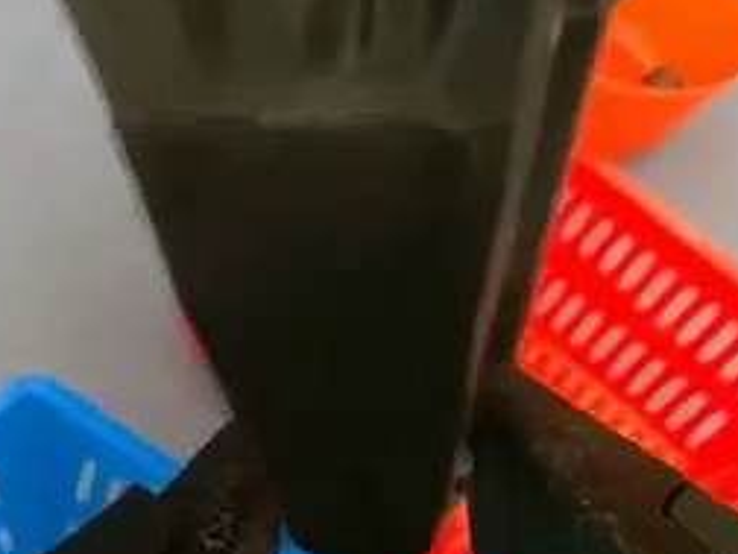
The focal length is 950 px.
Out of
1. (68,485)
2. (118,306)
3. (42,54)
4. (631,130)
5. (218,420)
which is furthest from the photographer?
(631,130)

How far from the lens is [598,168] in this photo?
268 millimetres

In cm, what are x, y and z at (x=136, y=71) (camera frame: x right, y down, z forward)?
(-1.6, -1.4, 6.3)

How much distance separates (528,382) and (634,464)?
1.9 centimetres

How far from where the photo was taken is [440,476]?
0.075 meters

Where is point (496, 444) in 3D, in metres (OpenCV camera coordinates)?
(0.011, 0.015, 0.088)

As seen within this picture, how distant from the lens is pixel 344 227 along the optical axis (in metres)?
0.065

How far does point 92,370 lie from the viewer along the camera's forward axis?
0.821 feet

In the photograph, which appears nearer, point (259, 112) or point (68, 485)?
point (259, 112)

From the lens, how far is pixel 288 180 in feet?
0.211

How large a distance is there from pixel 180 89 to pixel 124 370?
0.201 meters

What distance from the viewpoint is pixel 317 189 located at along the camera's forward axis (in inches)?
2.53

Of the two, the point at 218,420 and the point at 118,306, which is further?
the point at 118,306

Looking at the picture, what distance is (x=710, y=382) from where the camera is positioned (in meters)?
0.272

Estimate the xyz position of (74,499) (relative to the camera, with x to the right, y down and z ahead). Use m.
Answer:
(-0.063, 0.048, 0.198)

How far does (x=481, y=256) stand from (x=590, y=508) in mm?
21

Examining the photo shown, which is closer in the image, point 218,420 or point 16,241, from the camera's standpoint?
point 218,420

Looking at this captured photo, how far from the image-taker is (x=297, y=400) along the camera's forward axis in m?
0.072

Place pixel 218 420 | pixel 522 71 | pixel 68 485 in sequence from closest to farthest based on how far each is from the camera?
pixel 522 71, pixel 218 420, pixel 68 485

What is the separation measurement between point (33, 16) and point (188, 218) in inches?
11.34

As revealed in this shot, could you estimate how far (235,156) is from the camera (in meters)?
0.064

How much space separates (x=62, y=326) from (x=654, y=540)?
0.702 ft
